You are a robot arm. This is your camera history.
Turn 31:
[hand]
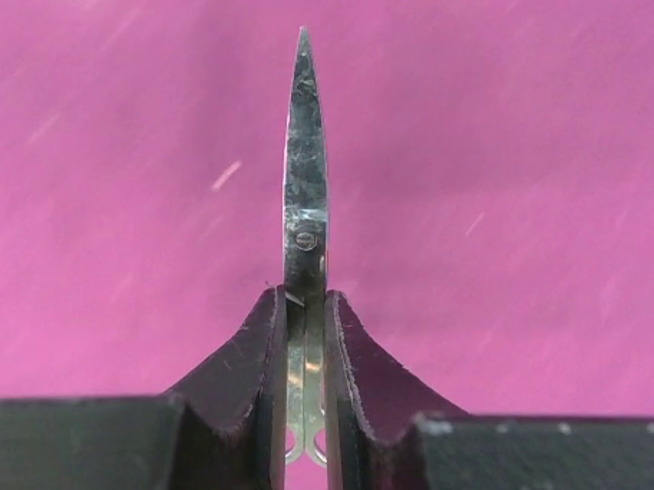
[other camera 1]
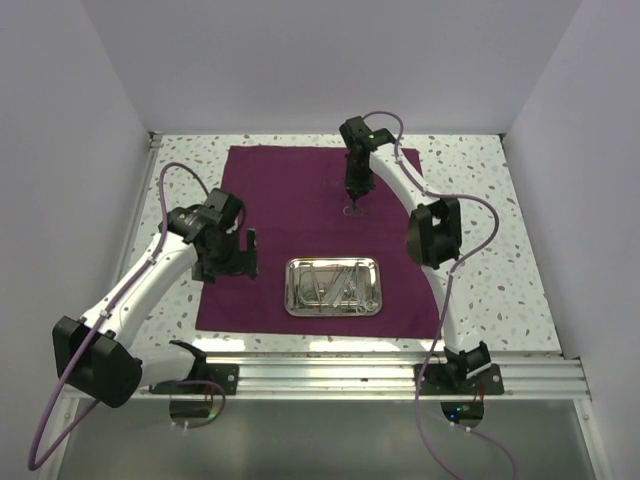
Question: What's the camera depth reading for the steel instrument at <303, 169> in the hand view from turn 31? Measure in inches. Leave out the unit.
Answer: 5.2

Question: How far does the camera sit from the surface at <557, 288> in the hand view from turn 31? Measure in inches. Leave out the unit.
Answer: 7.7

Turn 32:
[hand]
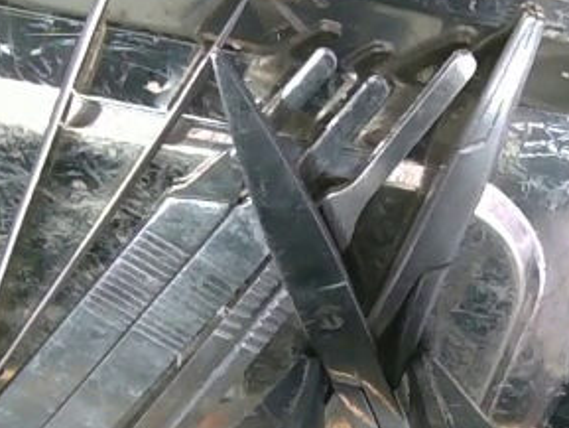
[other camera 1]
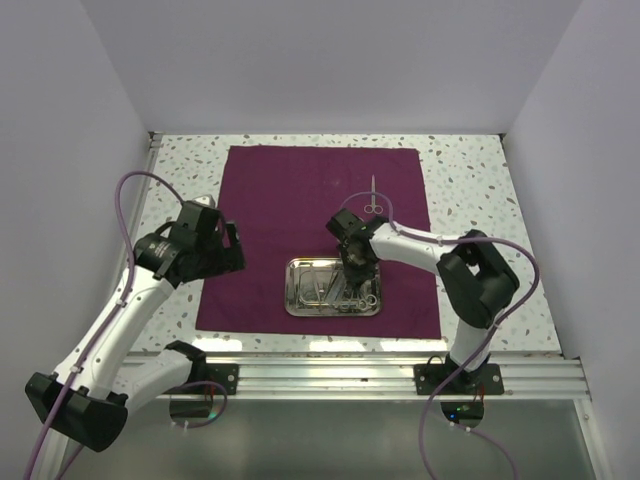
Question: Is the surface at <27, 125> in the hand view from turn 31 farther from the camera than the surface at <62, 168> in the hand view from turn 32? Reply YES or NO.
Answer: YES.

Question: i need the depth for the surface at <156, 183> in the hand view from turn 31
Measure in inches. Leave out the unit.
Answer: 7.1

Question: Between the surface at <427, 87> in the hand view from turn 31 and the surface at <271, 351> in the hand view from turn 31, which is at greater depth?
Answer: surface at <427, 87> in the hand view from turn 31

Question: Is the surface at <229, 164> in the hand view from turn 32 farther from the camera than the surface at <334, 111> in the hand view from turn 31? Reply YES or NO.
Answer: NO.

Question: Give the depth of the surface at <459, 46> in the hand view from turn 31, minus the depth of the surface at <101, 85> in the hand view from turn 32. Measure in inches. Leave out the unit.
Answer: 1.4

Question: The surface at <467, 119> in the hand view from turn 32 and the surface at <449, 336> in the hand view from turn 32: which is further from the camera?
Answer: surface at <449, 336> in the hand view from turn 32

